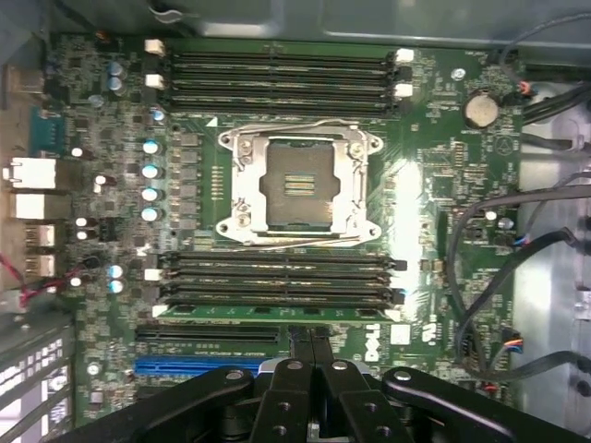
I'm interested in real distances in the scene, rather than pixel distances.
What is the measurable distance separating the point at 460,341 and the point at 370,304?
6.4 cm

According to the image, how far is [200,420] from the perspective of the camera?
8.8 centimetres

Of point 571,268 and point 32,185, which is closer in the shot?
point 32,185

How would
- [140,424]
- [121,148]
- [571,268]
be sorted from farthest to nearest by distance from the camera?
[571,268] > [121,148] > [140,424]

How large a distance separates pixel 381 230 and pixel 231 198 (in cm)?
9.8

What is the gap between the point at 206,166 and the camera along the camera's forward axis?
0.755ft

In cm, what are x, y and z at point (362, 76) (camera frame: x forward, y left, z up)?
(22.6, -4.2, 9.4)

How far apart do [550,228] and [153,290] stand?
0.26m

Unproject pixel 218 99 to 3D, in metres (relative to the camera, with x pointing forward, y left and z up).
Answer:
(0.227, 0.048, 0.079)

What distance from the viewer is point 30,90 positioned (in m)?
0.20

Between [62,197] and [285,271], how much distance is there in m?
0.14

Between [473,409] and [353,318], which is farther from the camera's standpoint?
[353,318]

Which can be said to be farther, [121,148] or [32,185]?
[121,148]

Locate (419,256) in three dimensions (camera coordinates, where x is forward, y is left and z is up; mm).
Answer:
(235, -81, -20)

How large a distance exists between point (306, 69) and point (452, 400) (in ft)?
0.66

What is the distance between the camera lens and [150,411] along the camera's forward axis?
0.266 feet

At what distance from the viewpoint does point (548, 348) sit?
25.2cm

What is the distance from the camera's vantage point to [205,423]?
0.09m

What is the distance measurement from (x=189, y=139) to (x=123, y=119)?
45mm

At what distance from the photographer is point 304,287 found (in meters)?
0.23

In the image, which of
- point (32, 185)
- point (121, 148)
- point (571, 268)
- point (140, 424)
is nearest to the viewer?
point (140, 424)

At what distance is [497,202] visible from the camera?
213mm

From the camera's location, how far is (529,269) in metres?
0.25
